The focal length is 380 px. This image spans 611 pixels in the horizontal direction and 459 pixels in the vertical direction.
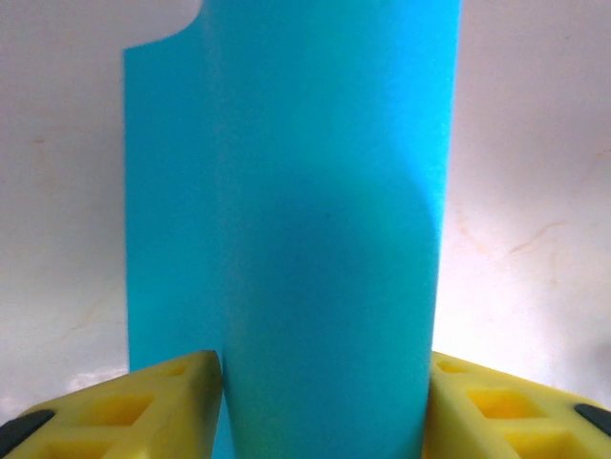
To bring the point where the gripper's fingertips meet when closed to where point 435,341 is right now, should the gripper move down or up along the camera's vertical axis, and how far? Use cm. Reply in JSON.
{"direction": "down", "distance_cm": 2.1}

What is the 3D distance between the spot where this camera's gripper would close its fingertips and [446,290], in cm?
11.2

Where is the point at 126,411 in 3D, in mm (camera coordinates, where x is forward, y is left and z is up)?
(72, 35, -35)

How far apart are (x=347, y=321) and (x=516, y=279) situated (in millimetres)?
174

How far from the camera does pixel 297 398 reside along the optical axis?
0.071 meters

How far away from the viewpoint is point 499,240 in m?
0.192

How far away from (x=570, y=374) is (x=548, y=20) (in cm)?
21.2

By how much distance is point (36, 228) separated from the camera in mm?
110

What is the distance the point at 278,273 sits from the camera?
2.65 inches

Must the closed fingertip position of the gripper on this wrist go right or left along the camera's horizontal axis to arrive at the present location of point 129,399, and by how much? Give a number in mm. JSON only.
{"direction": "left", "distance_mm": 35}

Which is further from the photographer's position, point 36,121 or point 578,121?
point 578,121

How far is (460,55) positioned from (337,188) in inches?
5.38

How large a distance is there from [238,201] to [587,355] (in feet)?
0.920

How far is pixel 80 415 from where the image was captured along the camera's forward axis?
6.3 centimetres

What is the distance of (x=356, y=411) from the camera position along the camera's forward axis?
0.230 ft

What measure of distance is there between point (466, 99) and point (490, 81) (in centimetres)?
1.7

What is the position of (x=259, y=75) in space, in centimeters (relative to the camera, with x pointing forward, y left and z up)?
(6.3, 0.8, 2.6)

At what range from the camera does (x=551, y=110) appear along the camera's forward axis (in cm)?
19.2

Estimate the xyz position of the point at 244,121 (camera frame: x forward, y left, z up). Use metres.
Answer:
(0.066, 0.011, 0.019)

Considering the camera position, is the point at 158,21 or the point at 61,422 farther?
the point at 158,21

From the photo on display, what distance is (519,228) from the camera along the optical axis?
19.7 centimetres

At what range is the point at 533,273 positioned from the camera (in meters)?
0.208

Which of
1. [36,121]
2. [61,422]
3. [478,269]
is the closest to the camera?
[61,422]

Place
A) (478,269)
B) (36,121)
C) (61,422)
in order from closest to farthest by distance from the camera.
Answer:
(61,422), (36,121), (478,269)

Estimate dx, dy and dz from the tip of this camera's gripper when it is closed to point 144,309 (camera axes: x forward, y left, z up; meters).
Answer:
(0.032, 0.056, 0.008)

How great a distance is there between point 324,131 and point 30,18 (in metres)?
0.097

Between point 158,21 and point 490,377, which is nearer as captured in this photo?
point 490,377
